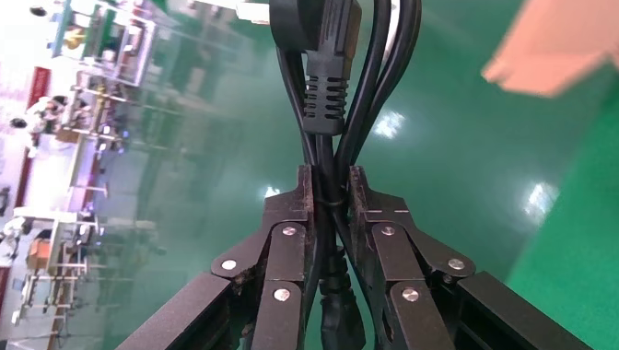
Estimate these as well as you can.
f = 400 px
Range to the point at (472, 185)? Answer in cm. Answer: It's roughly 45.5 cm from the lens.
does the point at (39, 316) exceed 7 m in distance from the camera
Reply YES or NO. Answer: NO
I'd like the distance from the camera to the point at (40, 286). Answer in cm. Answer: Estimated at 374.5 cm.
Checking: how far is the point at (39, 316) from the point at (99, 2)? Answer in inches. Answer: My estimate is 119.9 in.
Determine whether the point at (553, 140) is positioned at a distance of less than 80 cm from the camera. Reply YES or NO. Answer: YES
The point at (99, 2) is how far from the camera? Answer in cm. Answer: That's 372.4 cm.
